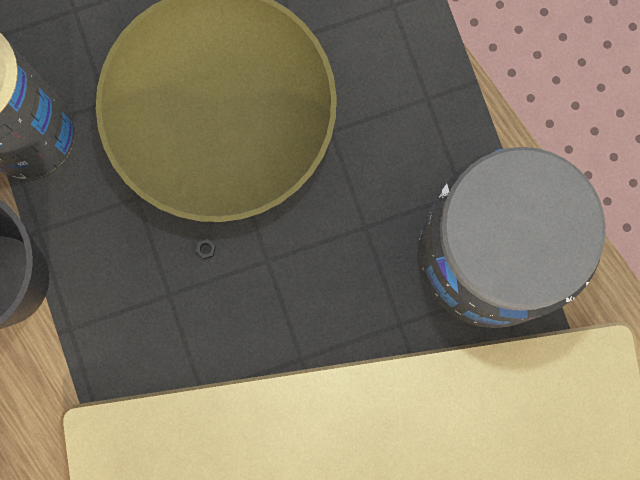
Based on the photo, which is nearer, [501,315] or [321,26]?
[501,315]

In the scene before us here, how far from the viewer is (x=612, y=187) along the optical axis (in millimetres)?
1541

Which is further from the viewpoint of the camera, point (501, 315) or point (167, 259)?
point (167, 259)

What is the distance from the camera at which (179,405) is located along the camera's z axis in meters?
0.642

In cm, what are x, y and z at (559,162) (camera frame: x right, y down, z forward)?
(11.3, -3.6, 55.6)

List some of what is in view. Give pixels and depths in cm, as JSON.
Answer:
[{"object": "jar", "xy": [511, 237], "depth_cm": 55.2}]

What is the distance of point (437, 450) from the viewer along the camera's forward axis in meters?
0.638

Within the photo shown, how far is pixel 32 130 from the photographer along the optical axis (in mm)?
592

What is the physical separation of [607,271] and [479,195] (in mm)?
143

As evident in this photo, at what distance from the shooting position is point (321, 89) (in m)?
0.652

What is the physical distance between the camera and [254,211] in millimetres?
631

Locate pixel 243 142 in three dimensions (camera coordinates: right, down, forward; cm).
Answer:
(-4.3, -5.5, 66.8)

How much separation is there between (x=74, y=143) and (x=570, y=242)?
0.948 ft

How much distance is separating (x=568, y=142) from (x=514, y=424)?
963 mm

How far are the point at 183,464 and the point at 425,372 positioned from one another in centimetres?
14.0

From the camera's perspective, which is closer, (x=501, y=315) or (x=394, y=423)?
(x=501, y=315)

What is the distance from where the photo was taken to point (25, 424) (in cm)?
65.3

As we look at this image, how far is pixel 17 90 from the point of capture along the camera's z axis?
54.8 centimetres
